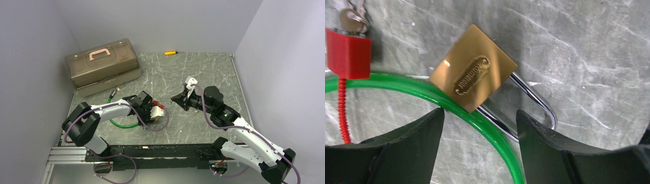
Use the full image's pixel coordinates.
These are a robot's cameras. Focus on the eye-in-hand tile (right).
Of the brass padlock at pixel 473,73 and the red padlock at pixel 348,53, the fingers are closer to the brass padlock.
